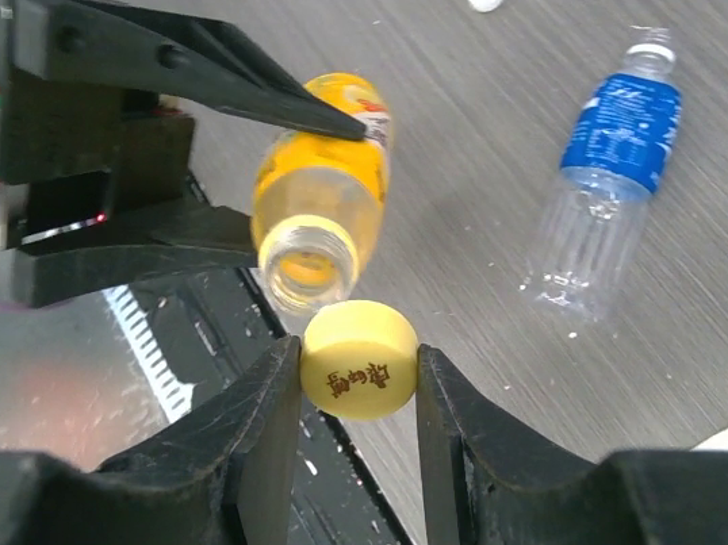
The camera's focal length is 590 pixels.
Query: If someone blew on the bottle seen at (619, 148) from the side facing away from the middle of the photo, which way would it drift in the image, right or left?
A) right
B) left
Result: B
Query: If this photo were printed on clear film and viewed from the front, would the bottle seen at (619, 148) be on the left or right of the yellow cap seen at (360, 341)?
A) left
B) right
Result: B
